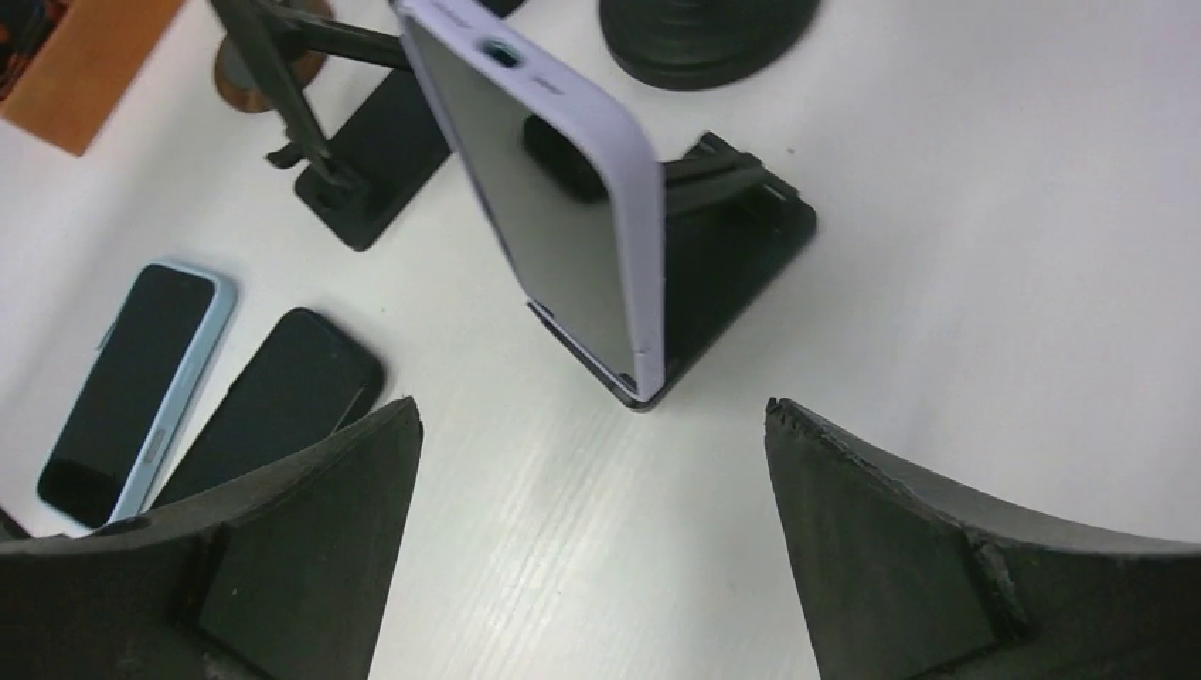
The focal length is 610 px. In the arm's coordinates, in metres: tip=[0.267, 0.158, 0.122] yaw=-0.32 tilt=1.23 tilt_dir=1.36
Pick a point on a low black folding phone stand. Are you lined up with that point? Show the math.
Low black folding phone stand: pixel (264, 31)
Where the gripper would land if lowered straight down: (672, 465)
Error right in the image ≈ -0.136 m
Error up in the image ≈ 0.159 m
Image right, in the arm's axes = (cos(yaw), sin(yaw)) = (cos(-0.32), sin(-0.32)) = (0.949, -0.315)
Image up, in the arm's axes = (-sin(yaw), cos(yaw)) = (0.315, 0.949)
Move = error right · image right + error up · image up = -0.136 · (0.949, -0.315) + 0.159 · (0.315, 0.949) = (-0.079, 0.194) m
Goal = tip + move = (0.267, 0.158) + (-0.079, 0.194) = (0.188, 0.352) m
Length of the move = √((-0.079)² + 0.194²) = 0.209 m
Lined up (within 0.02 m)? 0.209 ≥ 0.02, so no
